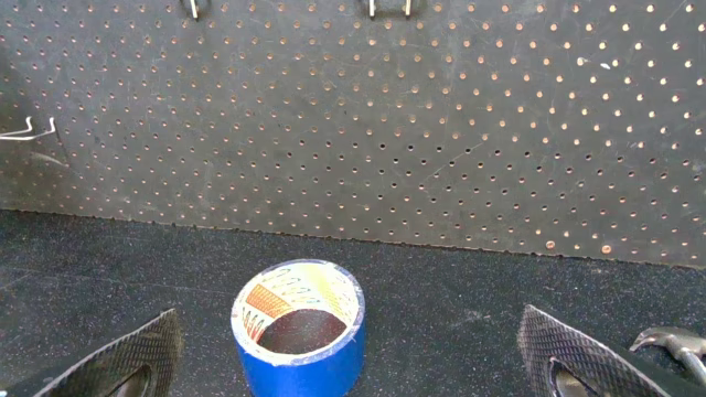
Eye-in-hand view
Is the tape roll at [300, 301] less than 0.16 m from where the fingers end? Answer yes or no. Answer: no
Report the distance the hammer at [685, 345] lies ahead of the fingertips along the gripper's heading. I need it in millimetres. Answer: It's 108 mm.
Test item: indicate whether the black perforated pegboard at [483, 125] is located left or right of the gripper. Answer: Right.
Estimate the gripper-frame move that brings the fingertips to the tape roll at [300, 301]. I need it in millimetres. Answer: The gripper should go 44 mm left, 139 mm down and 148 mm forward.
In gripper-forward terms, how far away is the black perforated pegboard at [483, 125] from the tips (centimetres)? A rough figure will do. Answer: Looks like 23 cm.
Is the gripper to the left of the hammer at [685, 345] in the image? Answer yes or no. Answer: yes
